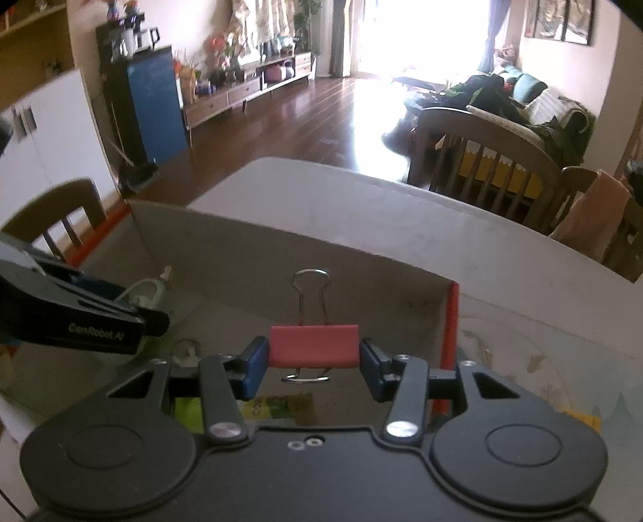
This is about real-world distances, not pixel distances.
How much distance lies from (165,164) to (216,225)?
2213mm

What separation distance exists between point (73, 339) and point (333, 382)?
19.6 cm

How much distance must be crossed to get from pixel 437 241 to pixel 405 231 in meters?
0.044

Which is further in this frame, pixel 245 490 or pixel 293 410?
pixel 293 410

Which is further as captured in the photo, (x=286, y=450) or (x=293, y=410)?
(x=293, y=410)

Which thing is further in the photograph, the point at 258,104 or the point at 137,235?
the point at 258,104

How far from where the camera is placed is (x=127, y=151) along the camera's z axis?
172.5 cm

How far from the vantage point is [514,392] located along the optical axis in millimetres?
65

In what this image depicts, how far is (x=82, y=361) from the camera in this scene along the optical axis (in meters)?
0.207

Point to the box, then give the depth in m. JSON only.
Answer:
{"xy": [281, 257], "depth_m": 0.214}

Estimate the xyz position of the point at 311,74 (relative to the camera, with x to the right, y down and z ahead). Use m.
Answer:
(-0.077, -2.868, 3.614)

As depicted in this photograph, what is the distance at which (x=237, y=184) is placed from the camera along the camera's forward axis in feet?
1.425

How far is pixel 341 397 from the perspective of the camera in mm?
228

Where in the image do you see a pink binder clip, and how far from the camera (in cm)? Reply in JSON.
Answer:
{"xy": [314, 346], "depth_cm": 13.6}

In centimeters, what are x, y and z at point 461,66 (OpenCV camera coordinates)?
(205.7, -296.3, 311.4)

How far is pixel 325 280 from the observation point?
21.4 centimetres

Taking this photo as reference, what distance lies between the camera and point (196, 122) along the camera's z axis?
6.870 feet

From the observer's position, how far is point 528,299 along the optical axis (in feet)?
0.975

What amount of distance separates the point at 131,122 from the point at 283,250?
2.081m
